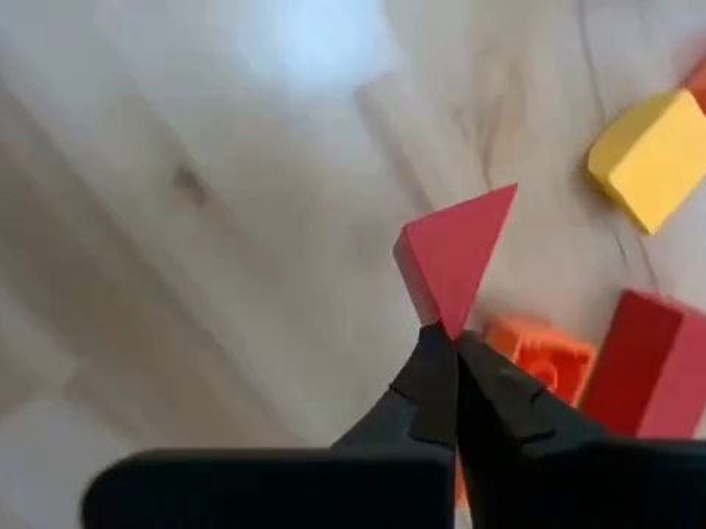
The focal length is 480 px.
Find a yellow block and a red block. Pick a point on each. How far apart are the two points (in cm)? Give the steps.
Yellow block: pixel (656, 152), depth ≈ 15.2 cm
Red block: pixel (669, 343), depth ≈ 16.5 cm
Gap in the image plane ≈ 6.4 cm
Depth gap = 16.5 − 15.2 = 1.3 cm
Total distance = √(gap in the image plane² + depth gap²) = √(6.4² + 1.3²) = 6.5 cm
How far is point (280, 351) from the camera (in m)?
0.154
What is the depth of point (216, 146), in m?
0.133
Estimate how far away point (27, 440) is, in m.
0.138
